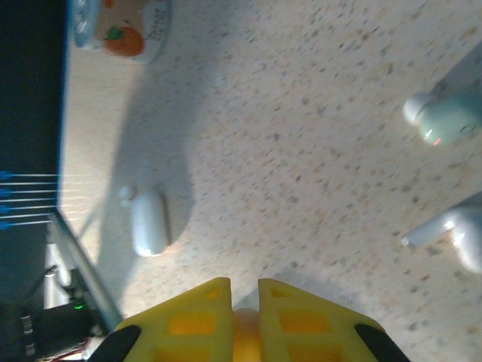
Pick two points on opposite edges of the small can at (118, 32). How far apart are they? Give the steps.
Real span ≈ 8.4 cm
Opposite edges: (74, 32), (168, 32)
Span in pixels = 168 − 74 = 94 px
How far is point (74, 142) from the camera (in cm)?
50.6
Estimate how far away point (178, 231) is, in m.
0.258
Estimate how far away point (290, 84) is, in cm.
16.7
